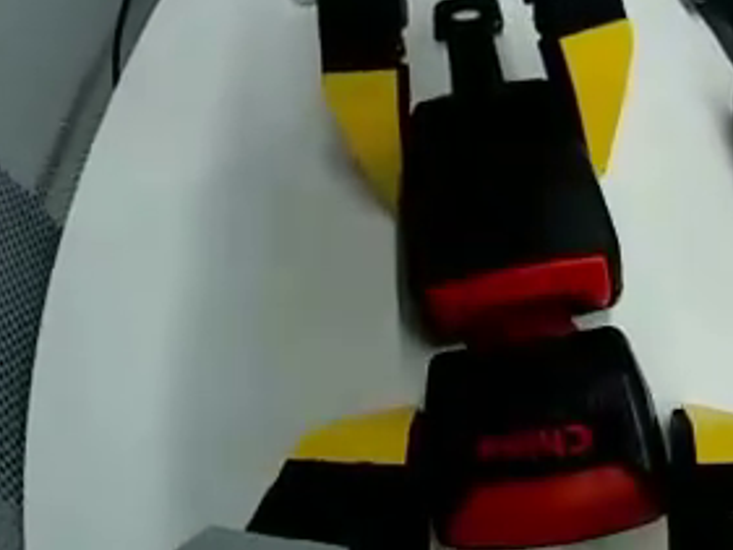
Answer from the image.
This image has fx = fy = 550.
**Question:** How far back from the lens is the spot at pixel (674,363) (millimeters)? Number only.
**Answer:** 122

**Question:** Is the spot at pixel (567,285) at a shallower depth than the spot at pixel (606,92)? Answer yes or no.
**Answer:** yes

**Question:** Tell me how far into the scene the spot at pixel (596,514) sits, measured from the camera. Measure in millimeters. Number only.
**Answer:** 96

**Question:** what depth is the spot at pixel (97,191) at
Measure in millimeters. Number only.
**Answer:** 231

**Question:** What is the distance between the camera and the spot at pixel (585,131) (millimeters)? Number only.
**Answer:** 145

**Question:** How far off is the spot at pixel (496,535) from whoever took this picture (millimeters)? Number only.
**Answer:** 102

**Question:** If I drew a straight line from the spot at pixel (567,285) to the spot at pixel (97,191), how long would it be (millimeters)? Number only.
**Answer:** 207

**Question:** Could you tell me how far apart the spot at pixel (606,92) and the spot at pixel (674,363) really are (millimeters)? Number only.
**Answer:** 79

